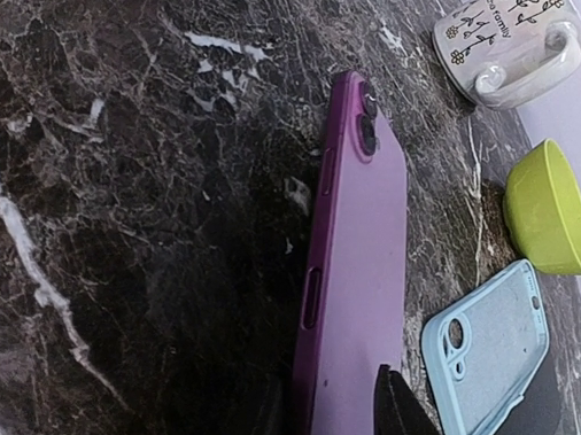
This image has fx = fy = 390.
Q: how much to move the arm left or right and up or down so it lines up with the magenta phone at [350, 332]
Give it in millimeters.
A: Pointing the fingers straight at the magenta phone at [350, 332] calls for a shift of 6 millimeters to the right and 9 millimeters up.
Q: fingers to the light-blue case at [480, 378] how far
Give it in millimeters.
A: The Euclidean distance from the gripper fingertips to the light-blue case at [480, 378] is 135 millimeters.
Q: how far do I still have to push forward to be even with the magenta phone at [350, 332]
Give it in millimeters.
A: Moving straight along its axis, the tool tip reaches the level of the magenta phone at [350, 332] after 13 millimeters.
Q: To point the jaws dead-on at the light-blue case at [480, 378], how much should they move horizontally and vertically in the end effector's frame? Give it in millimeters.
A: To line the gripper up with the light-blue case at [480, 378] in its own frame, it should move 83 millimeters to the right and 86 millimeters down.
